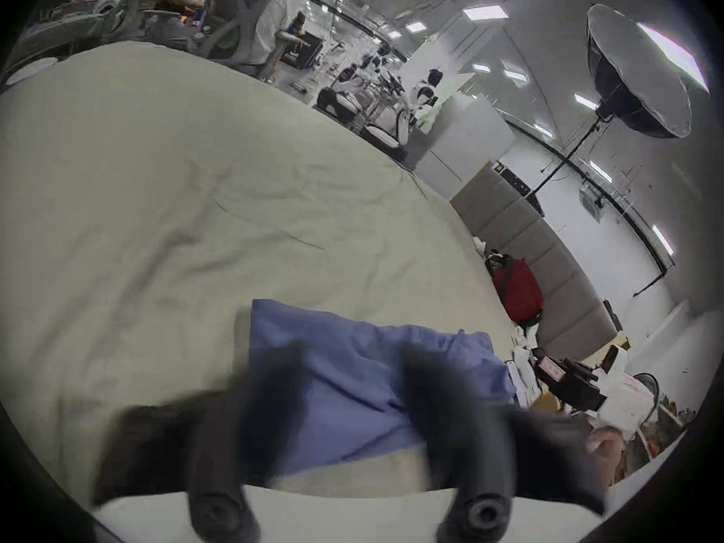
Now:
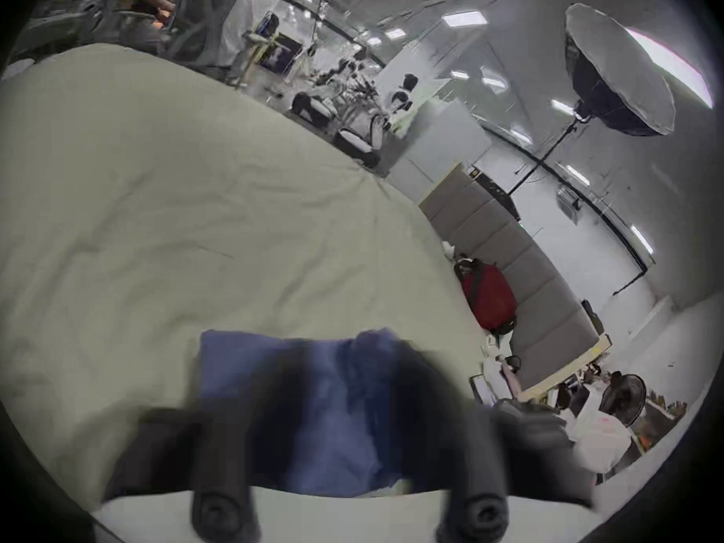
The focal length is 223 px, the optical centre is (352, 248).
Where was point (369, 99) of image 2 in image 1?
[395, 94]
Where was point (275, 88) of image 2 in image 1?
[299, 83]
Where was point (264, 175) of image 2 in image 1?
[327, 173]
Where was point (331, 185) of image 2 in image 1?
[380, 183]
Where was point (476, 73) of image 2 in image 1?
[498, 67]
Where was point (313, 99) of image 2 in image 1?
[338, 95]
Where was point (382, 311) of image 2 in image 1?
[436, 298]
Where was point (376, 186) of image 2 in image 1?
[413, 183]
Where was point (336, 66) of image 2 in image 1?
[359, 61]
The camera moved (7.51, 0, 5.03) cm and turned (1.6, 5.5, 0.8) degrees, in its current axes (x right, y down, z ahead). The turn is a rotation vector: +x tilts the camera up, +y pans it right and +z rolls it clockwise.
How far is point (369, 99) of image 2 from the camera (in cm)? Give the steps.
In image 1: (395, 94)
Lens distortion: too large to triangulate
Depth ≈ 262.2 cm
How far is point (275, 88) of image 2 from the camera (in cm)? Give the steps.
In image 1: (299, 83)
Lens distortion: too large to triangulate
Depth ≈ 375.2 cm
